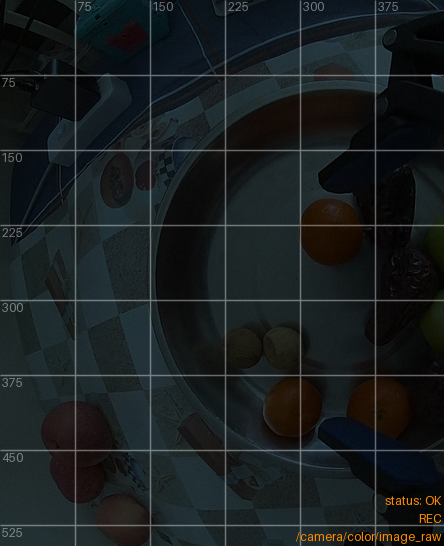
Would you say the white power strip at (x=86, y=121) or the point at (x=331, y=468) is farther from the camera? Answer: The white power strip at (x=86, y=121).
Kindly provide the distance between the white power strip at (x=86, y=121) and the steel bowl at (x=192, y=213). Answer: Approximately 177 millimeters.
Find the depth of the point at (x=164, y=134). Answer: Approximately 211 millimeters.
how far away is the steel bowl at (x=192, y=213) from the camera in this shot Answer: Approximately 182 millimeters.
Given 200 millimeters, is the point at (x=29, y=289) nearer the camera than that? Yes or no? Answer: No.
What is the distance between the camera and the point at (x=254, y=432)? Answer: Approximately 153 millimeters.
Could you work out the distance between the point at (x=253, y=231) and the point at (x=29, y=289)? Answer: Approximately 304 millimeters.
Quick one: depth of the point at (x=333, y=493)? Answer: Approximately 151 millimeters.
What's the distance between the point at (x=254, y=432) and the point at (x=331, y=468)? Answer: Approximately 53 millimeters.
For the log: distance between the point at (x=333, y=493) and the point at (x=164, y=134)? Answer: Approximately 312 millimeters.
